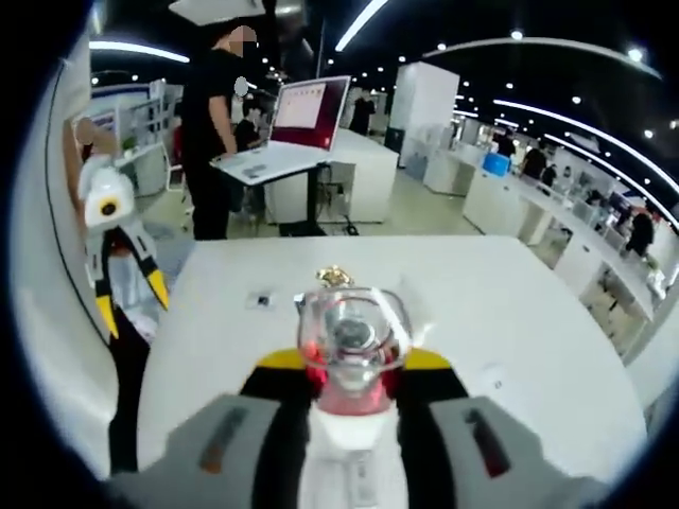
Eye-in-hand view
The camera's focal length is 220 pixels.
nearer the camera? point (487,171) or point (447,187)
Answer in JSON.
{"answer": "point (487,171)"}
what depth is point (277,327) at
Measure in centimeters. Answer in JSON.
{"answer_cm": 35}
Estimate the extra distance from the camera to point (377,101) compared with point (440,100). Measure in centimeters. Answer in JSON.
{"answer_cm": 98}
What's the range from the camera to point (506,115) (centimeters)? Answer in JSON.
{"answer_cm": 400}
